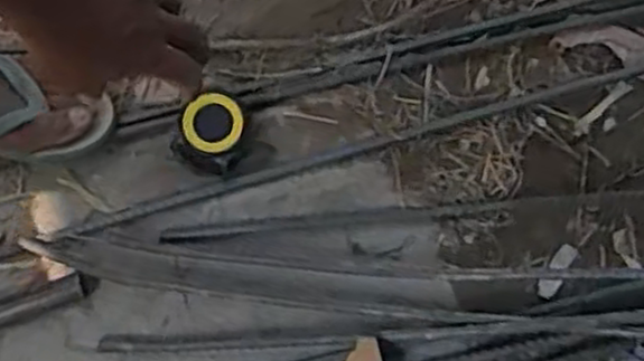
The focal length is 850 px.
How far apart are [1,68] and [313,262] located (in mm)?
366

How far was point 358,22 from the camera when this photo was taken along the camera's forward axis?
2.994ft

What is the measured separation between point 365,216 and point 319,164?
0.072 metres

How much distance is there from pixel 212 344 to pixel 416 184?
0.249m

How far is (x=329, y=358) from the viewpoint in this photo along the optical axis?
771 millimetres

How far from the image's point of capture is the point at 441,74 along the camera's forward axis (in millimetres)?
892

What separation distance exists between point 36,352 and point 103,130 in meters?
0.222

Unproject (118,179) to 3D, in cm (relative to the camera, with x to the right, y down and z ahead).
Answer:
(-20.5, -0.1, 86.0)

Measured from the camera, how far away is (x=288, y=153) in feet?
2.832

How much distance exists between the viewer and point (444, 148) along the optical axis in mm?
853

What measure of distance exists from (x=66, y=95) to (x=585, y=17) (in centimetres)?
54.6

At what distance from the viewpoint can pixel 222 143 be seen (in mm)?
822

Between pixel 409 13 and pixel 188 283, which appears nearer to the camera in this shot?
pixel 188 283

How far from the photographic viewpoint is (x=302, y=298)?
2.588ft

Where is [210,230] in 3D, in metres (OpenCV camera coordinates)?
(-0.109, 0.049, 0.828)

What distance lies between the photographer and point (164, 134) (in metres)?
0.871

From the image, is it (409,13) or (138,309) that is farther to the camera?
(409,13)

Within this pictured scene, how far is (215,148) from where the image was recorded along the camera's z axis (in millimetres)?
823

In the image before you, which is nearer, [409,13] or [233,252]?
[233,252]

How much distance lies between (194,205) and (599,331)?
40.0cm

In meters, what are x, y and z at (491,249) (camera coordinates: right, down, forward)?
(0.165, 0.068, 0.823)
